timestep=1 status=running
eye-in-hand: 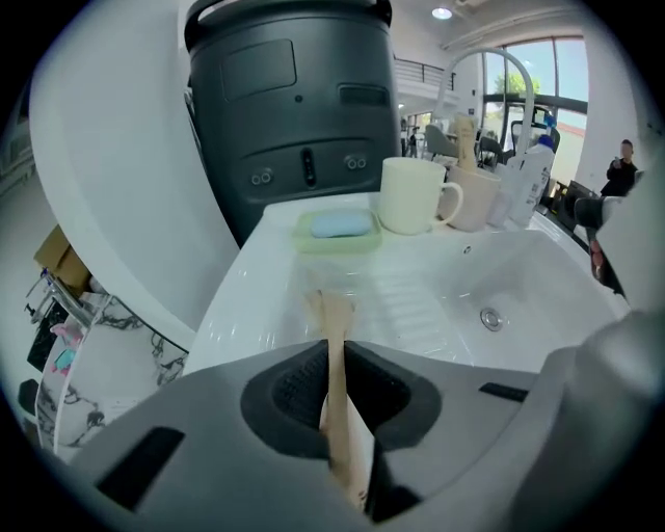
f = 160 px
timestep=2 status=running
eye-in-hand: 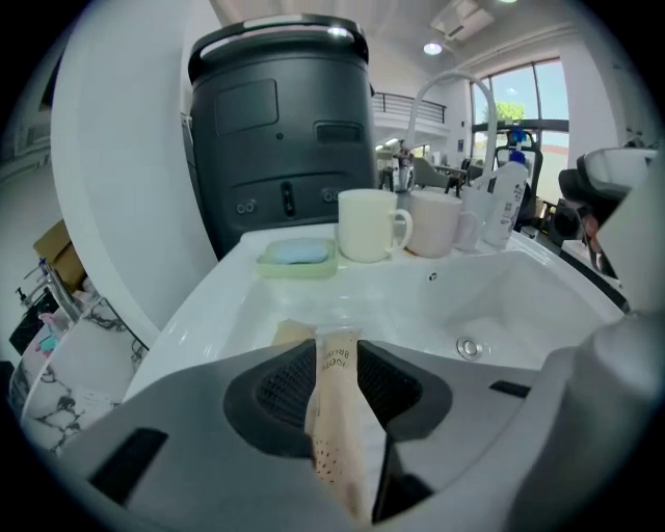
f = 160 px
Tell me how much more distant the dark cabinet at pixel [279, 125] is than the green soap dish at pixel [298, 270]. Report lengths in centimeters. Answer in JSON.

{"estimate_cm": 6.8}

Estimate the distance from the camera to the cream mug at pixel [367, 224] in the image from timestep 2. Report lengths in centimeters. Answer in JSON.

{"estimate_cm": 20.1}

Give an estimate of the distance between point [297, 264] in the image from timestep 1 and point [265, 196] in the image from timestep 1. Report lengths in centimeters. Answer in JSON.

{"estimate_cm": 28.4}

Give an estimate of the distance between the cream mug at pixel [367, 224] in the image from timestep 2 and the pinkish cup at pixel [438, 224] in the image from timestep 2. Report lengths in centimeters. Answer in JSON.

{"estimate_cm": 10.9}

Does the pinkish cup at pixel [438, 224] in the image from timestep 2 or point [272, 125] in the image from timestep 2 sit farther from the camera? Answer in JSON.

{"estimate": "point [272, 125] in the image from timestep 2"}

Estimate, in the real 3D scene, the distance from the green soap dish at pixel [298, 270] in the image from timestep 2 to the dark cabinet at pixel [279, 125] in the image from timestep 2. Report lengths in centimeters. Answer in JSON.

{"estimate_cm": 34.9}

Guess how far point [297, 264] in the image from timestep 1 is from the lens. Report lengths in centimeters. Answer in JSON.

{"estimate_cm": 17.1}

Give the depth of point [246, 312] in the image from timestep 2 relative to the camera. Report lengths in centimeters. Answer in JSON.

{"estimate_cm": 16.4}

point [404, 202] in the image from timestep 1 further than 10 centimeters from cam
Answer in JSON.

{"estimate": true}

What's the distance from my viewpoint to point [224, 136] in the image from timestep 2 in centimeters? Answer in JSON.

{"estimate_cm": 27.2}

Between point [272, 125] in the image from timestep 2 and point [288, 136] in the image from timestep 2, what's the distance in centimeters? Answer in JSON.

{"estimate_cm": 4.8}

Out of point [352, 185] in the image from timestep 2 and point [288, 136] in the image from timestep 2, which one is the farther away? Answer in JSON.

{"estimate": "point [352, 185] in the image from timestep 2"}

